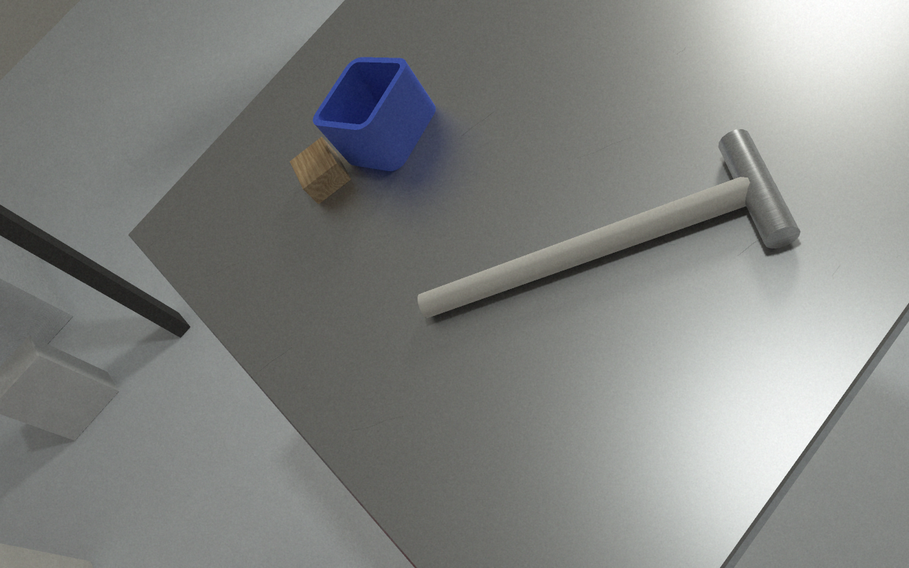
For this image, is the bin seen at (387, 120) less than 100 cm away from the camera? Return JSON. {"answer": true}
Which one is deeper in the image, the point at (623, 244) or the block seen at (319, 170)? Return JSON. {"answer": "block seen at (319, 170)"}
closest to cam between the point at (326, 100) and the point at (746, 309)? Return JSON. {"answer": "point at (746, 309)"}
